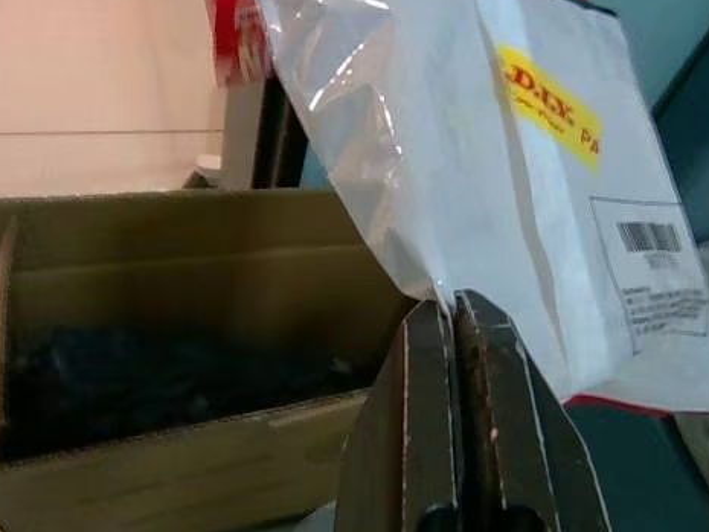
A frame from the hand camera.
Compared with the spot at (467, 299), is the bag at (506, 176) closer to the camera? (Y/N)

N

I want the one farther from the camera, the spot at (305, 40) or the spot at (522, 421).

spot at (305, 40)

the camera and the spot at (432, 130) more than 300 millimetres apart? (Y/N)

N

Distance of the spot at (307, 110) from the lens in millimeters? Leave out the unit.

122

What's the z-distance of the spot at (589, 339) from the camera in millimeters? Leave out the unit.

133

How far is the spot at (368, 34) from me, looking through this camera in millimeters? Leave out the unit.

122

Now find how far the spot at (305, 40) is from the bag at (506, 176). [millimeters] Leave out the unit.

50

